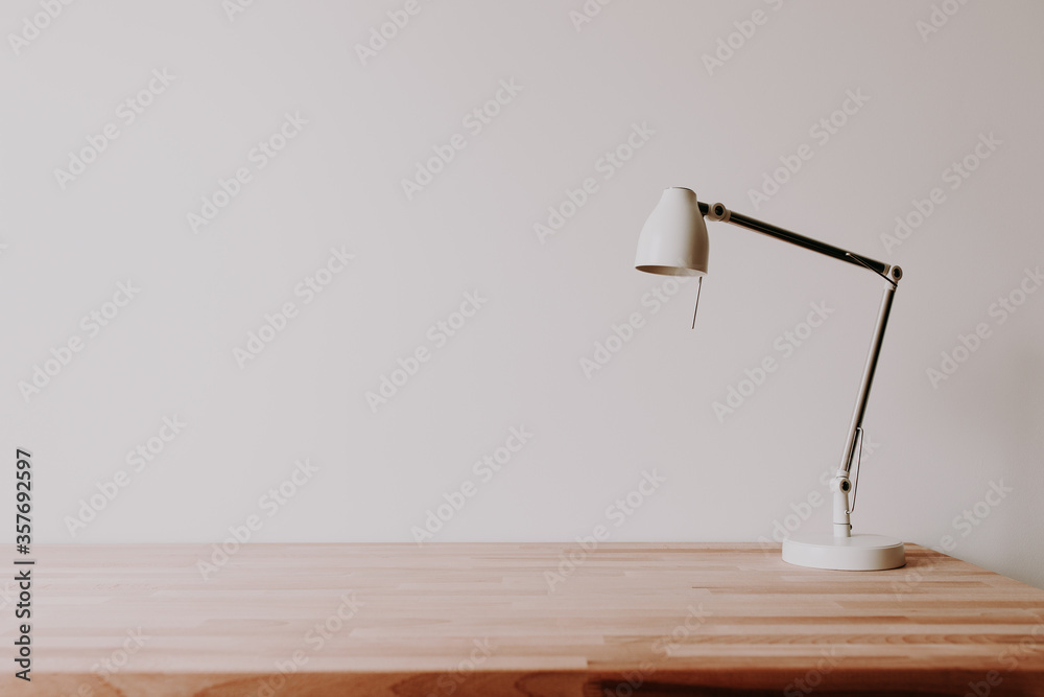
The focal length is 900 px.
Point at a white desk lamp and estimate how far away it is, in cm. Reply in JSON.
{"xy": [688, 256], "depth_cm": 112.4}
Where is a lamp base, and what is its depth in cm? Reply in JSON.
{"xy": [845, 552], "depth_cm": 117.0}
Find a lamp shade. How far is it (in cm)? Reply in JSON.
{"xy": [673, 236], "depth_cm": 112.8}
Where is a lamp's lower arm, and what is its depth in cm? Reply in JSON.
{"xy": [841, 506], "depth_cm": 123.9}
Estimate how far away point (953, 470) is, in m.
1.400
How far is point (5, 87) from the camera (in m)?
1.383
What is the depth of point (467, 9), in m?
1.401
